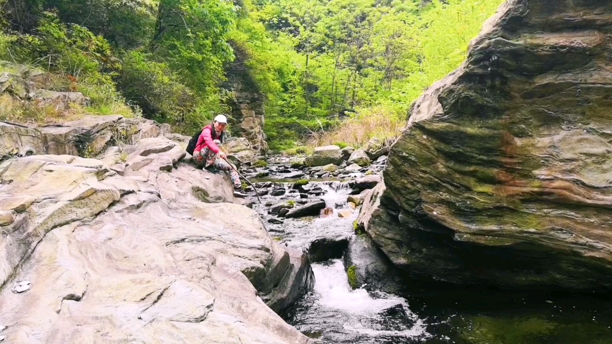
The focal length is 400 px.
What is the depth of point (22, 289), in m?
3.473
